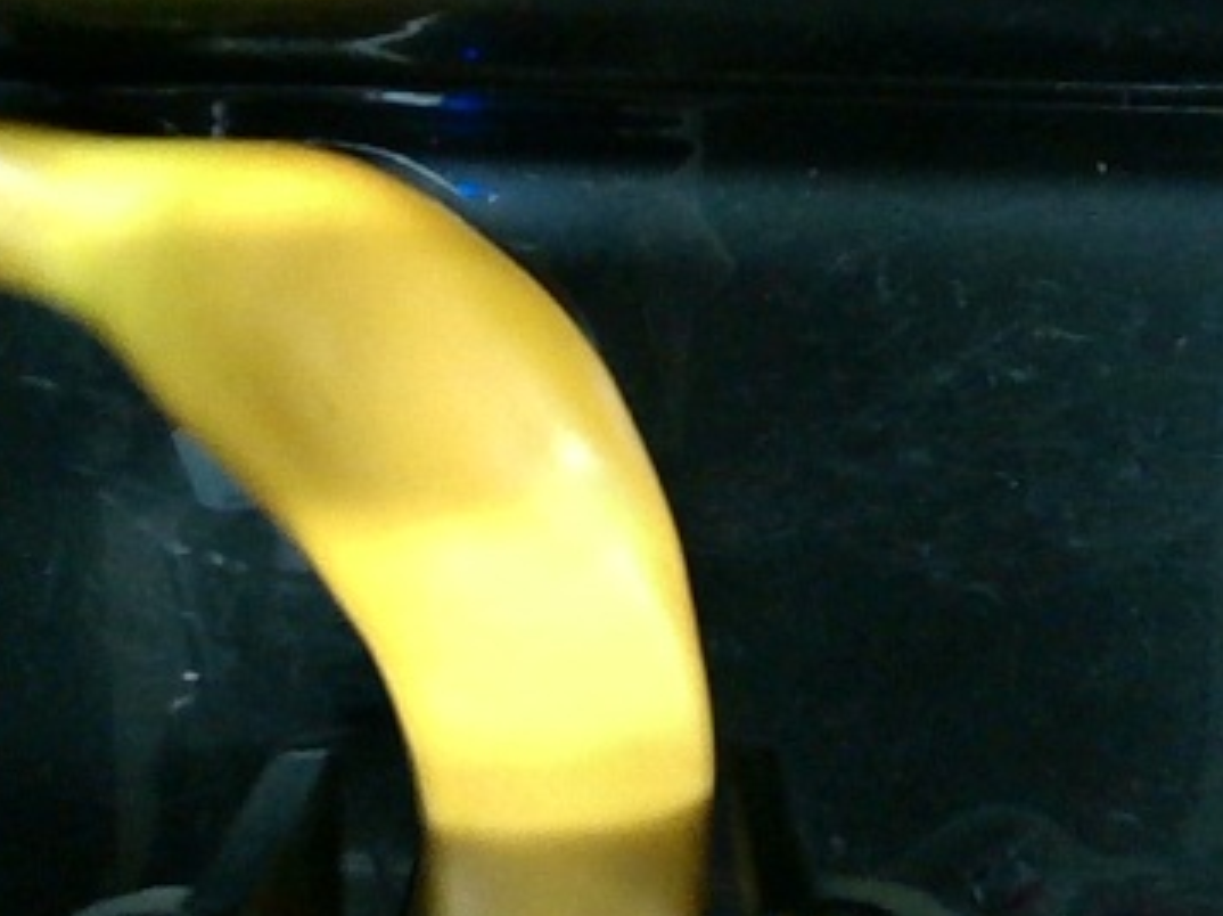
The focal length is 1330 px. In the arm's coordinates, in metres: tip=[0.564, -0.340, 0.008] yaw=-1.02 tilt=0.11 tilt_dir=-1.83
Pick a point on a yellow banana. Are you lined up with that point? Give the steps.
Yellow banana: pixel (469, 548)
Going straight down, the gripper lands at: (532, 823)
Gap right in the picture ≈ -0.005 m
Gap up in the picture ≈ 0.043 m
Picture right, in the arm's axes = (cos(yaw), sin(yaw)) = (cos(-1.02), sin(-1.02)) = (0.523, -0.852)
Picture up, in the arm's axes = (-sin(yaw), cos(yaw)) = (0.852, 0.523)
Move = gap right × picture right + gap up × picture up = -0.005 × (0.523, -0.852) + 0.043 × (0.852, 0.523) = (0.034, 0.027) m
Goal = tip + move = (0.564, -0.340) + (0.034, 0.027) = (0.598, -0.313) m
Length of the move = √(0.034² + 0.027²) = 0.043 m
Lined up (within 0.02 m)? 0.043 ≥ 0.02, so no
